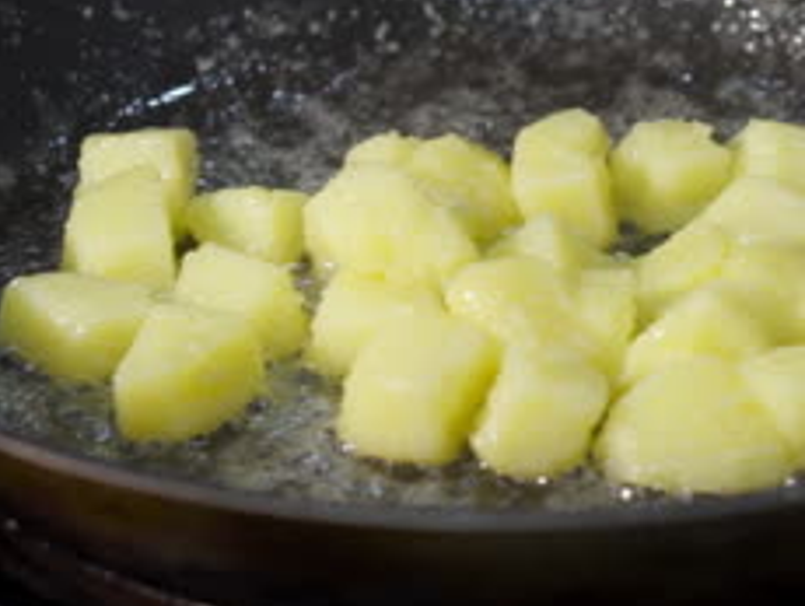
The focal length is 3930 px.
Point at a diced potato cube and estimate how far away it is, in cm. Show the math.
Pixel: (694, 432)
Endpoints: (603, 429), (782, 439)
Span in the image = √((782 - 603)² + (439 - 429)²) = 179 px
Physical span ≈ 2.6 cm
Distance = focal length · physical span / span in the image = 3930 · 2.6 / 179 = 57.1 cm
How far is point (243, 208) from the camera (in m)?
0.645
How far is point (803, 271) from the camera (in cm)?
61.1
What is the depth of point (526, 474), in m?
0.583
